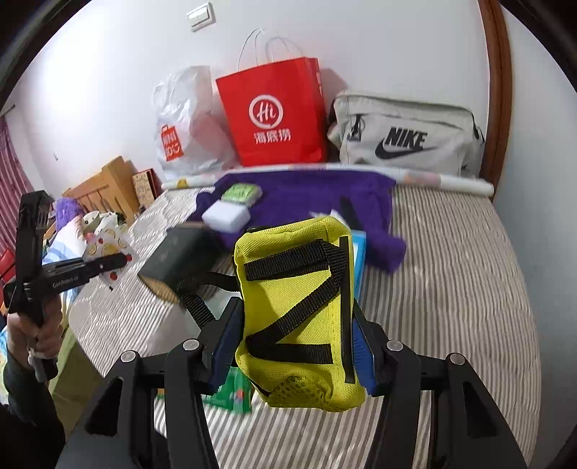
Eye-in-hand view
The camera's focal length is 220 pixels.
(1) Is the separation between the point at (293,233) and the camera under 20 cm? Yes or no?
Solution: Yes.
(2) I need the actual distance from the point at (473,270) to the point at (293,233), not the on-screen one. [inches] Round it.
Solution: 12 in.
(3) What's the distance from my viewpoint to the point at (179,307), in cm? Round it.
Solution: 29 cm.
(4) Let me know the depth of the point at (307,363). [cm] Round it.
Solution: 10 cm.
